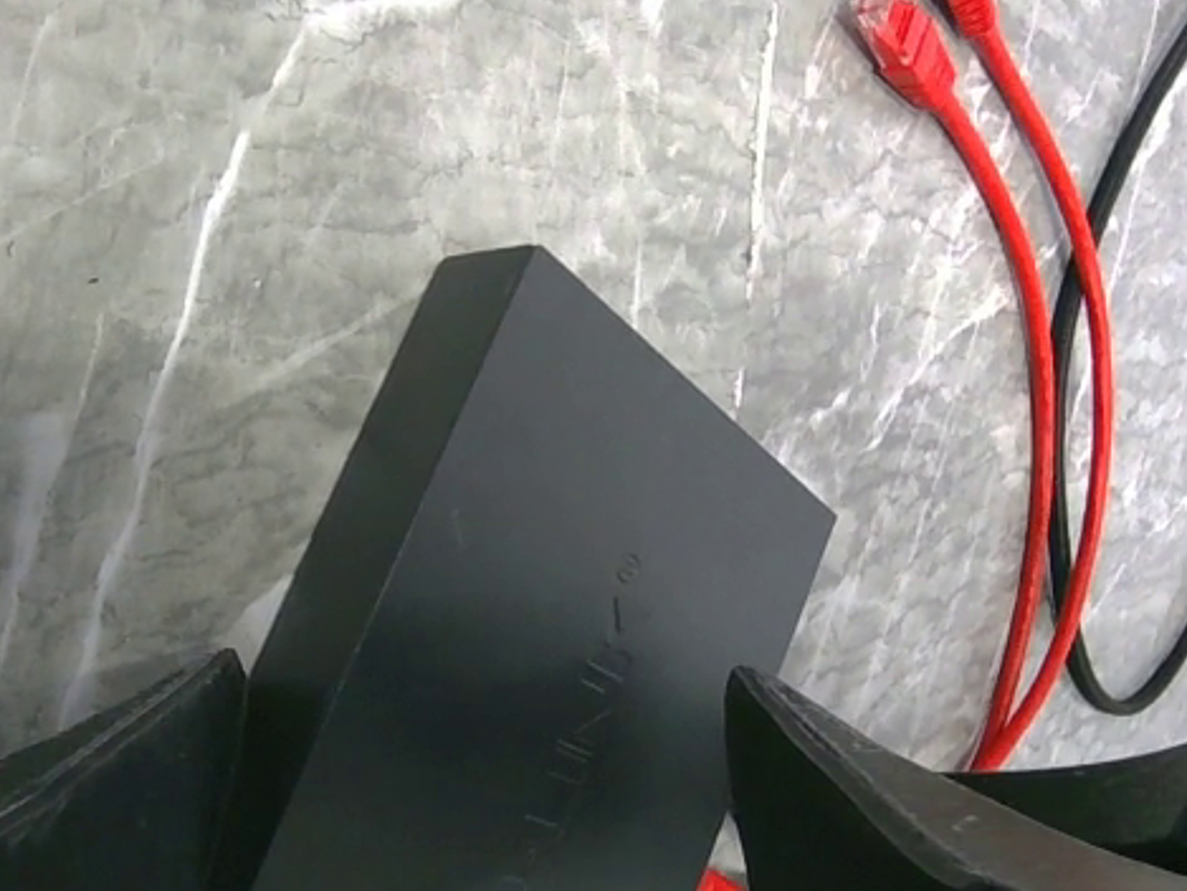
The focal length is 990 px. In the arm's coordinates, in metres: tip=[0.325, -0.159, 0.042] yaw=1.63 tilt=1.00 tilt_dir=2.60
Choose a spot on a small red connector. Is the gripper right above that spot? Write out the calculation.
Small red connector: pixel (897, 29)
Going straight down, the gripper lands at: (463, 681)
Error right in the image ≈ 0.133 m
Error up in the image ≈ 0.134 m
Image right, in the arm's axes = (cos(yaw), sin(yaw)) = (cos(1.63), sin(1.63)) = (-0.059, 0.998)
Image up, in the arm's axes = (-sin(yaw), cos(yaw)) = (-0.998, -0.059)
Move = error right * image right + error up * image up = 0.133 * (-0.059, 0.998) + 0.134 * (-0.998, -0.059) = (-0.142, 0.125) m
New position = tip + move = (0.325, -0.159) + (-0.142, 0.125) = (0.183, -0.034) m
Distance to move = sqrt((-0.142)^2 + 0.125^2) = 0.189 m
Lined up (within 0.02 m)? 0.189 >= 0.02, so no
